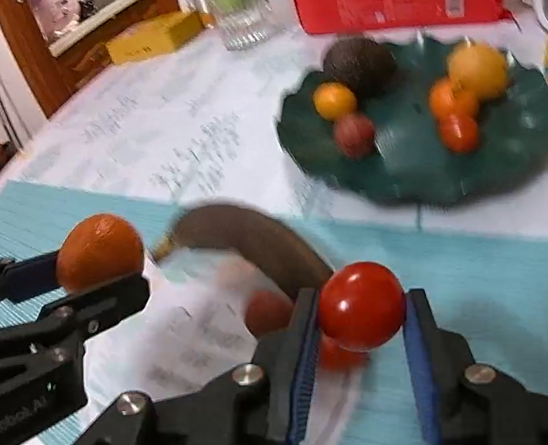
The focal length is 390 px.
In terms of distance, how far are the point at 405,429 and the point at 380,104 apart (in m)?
0.273

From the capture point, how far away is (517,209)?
0.723 ft

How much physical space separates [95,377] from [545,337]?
0.933 ft

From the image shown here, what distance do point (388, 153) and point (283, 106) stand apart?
0.109 metres

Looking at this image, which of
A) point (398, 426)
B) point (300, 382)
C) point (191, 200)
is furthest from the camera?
point (191, 200)

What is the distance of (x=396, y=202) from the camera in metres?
0.259

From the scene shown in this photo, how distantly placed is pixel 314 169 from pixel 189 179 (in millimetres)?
133

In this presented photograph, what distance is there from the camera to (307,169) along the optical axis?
0.274m

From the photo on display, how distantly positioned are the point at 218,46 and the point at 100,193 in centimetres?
33.1

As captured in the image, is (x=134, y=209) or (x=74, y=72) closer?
(x=134, y=209)

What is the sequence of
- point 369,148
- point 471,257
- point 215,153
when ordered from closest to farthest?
point 471,257 → point 369,148 → point 215,153

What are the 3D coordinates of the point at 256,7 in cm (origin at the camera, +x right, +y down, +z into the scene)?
(-4.0, -31.4, 51.7)

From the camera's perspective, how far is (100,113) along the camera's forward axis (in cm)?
55.7

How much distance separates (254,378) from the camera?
0.083 m

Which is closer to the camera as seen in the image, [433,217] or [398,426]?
[398,426]

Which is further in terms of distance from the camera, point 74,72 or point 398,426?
point 74,72

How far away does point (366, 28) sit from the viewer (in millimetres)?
467

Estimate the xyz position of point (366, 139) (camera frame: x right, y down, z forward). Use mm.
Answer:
(68, -61, 278)

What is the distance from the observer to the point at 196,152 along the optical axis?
380 millimetres

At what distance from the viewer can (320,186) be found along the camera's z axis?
0.965 ft

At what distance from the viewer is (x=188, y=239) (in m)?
0.274

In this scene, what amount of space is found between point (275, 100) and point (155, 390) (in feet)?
1.005

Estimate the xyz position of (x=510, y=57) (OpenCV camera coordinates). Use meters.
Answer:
(0.221, -0.160, 0.298)
